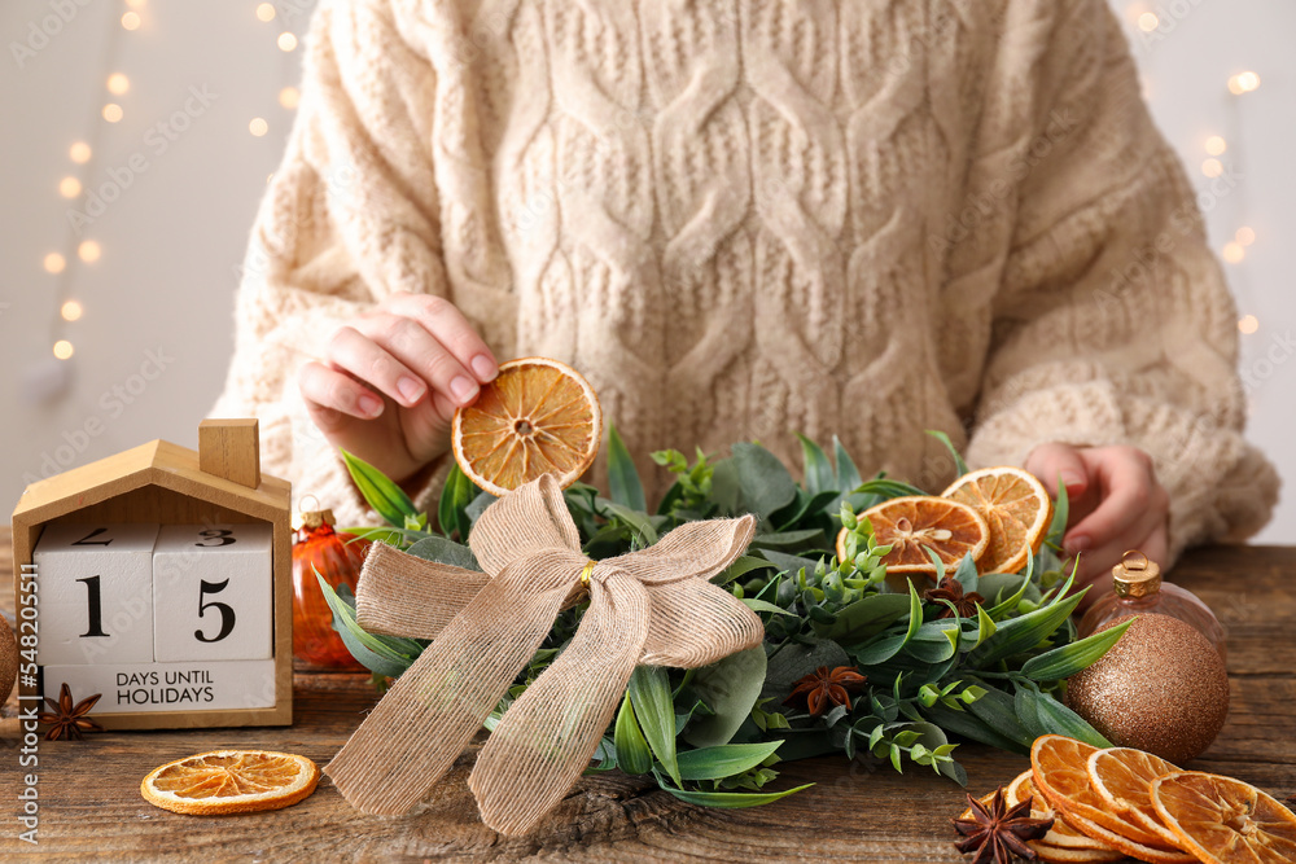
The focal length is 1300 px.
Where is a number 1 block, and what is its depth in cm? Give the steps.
Position in the image: (95, 593)
Edge pixels: (92, 662), (97, 525)
Apparent size = sqrt((97 - 92)^2 + (662 - 525)^2) = 137 px
Real size: about 5.9 cm
Depth = focal length * real size / apparent size = 1300 * 5.9 / 137 = 56.0 cm
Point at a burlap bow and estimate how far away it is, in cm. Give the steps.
Position in the image: (511, 634)
Edge pixels: (324, 770), (752, 525)
Apparent size = sqrt((752 - 324)^2 + (770 - 525)^2) = 493 px
Real size: about 18.7 cm
Depth = focal length * real size / apparent size = 1300 * 18.7 / 493 = 49.3 cm
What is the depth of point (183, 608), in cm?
55.8
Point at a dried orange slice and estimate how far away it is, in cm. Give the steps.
Position in the image: (231, 783)
Edge pixels: (140, 789), (319, 776)
Apparent size = sqrt((319 - 140)^2 + (789 - 776)^2) = 179 px
Real size: about 6.9 cm
Depth = focal length * real size / apparent size = 1300 * 6.9 / 179 = 50.1 cm
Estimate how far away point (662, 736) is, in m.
0.48
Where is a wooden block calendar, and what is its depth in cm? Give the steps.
Position in the image: (161, 586)
Edge pixels: (143, 446), (182, 726)
Apparent size = sqrt((182 - 143)^2 + (726 - 446)^2) = 283 px
Real size: about 12.2 cm
Depth = focal length * real size / apparent size = 1300 * 12.2 / 283 = 56.0 cm
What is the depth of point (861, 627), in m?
0.54
